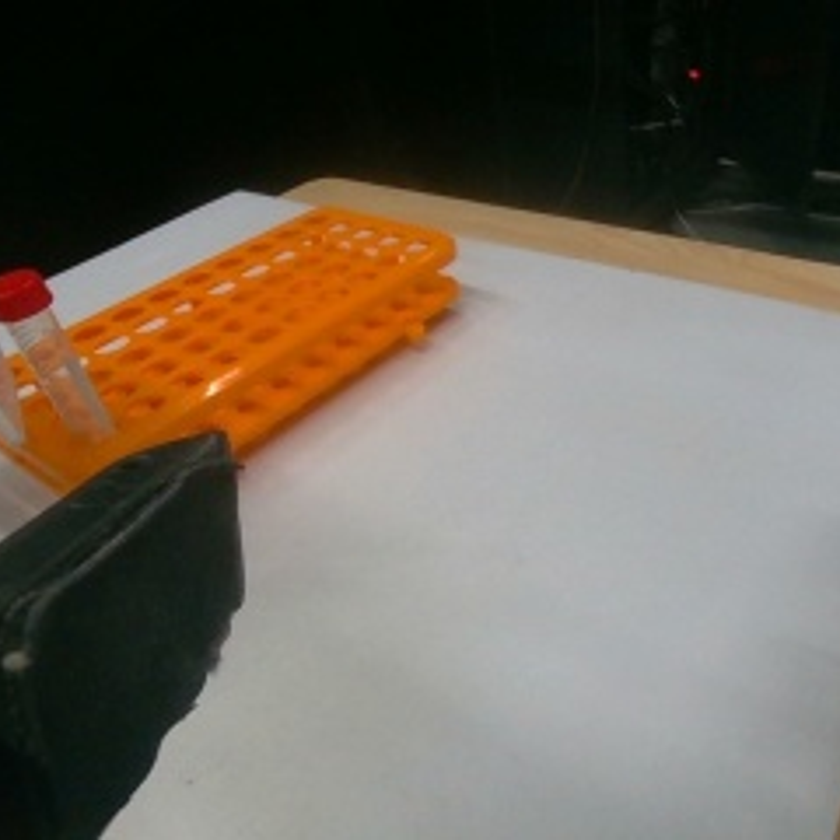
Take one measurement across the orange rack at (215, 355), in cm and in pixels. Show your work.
Physical span ≈ 24.4 cm
Edges: (16, 460), (454, 241)
Span in the image = √((454 − 16)² + (460 − 241)²) = 490 px
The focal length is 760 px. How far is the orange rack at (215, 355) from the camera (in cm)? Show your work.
Distance from the camera = focal length × physical span / span in the image = 760 × 24.4 / 490 = 37.8 cm
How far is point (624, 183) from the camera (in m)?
1.726
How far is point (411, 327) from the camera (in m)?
0.433
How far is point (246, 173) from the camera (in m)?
1.441
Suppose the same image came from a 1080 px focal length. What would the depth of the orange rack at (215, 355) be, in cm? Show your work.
Distance from the camera = focal length × physical span / span in the image = 1080 × 24.4 / 490 = 53.8 cm
